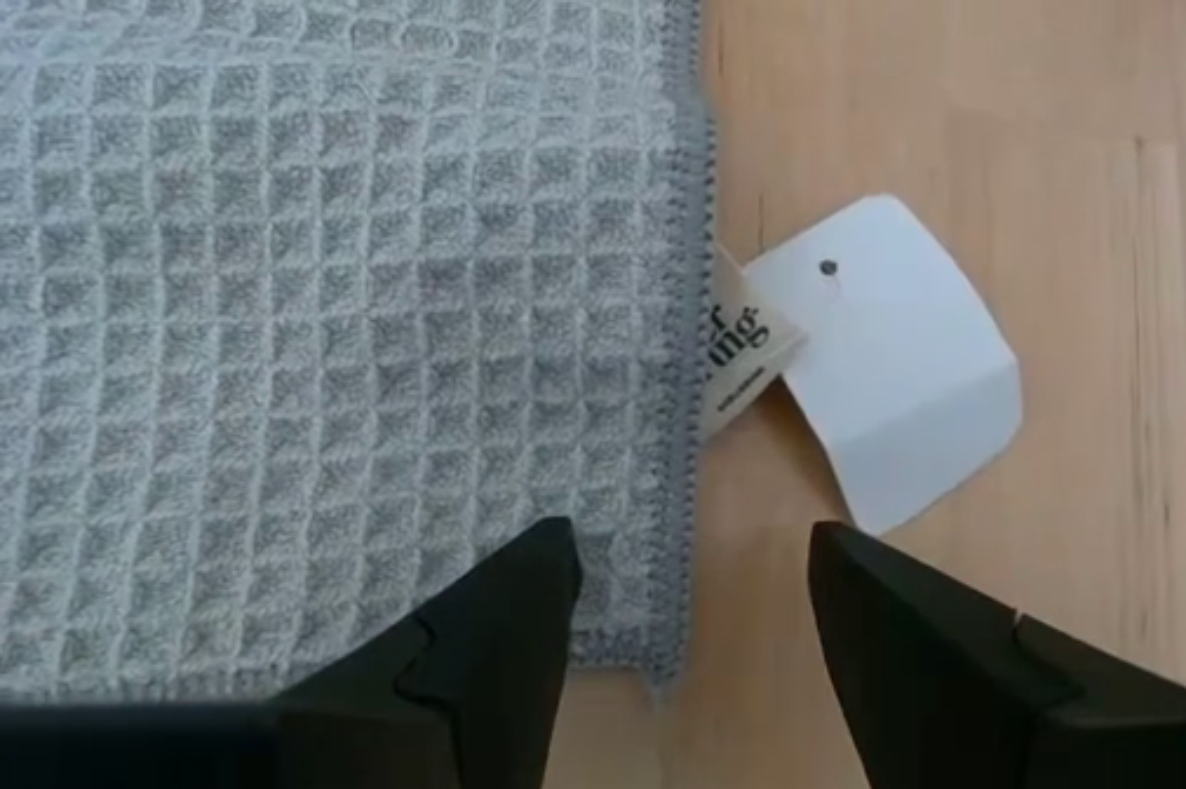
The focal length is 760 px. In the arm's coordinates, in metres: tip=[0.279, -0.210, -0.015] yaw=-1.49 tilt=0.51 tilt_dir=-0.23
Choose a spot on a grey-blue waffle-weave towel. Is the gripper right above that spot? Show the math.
Grey-blue waffle-weave towel: pixel (292, 238)
Where the gripper would land: (691, 561)
Offset right in the picture ≈ -0.058 m
Offset up in the picture ≈ 0.045 m
Picture right, in the arm's axes = (cos(yaw), sin(yaw)) = (cos(-1.49), sin(-1.49)) = (0.081, -0.997)
Picture up, in the arm's axes = (-sin(yaw), cos(yaw)) = (0.997, 0.081)
Move = offset right × picture right + offset up × picture up = -0.058 × (0.081, -0.997) + 0.045 × (0.997, 0.081) = (0.040, 0.061) m
Target = tip + move = (0.279, -0.210) + (0.040, 0.061) = (0.319, -0.149) m
Length of the move = √(0.040² + 0.061²) = 0.073 m
Lined up (within 0.02 m)? 0.073 ≥ 0.02, so no
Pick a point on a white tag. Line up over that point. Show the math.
White tag: pixel (903, 376)
Where the gripper would land: (691, 561)
Offset right in the picture ≈ 0.034 m
Offset up in the picture ≈ 0.027 m
Picture right, in the arm's axes = (cos(yaw), sin(yaw)) = (cos(-1.49), sin(-1.49)) = (0.081, -0.997)
Picture up, in the arm's axes = (-sin(yaw), cos(yaw)) = (0.997, 0.081)
Move = offset right × picture right + offset up × picture up = 0.034 × (0.081, -0.997) + 0.027 × (0.997, 0.081) = (0.030, -0.032) m
Target = tip + move = (0.279, -0.210) + (0.030, -0.032) = (0.309, -0.242) m
Length of the move = √(0.030² + (-0.032)²) = 0.044 m
Lined up already (within 0.02 m)? 0.044 ≥ 0.02, so no
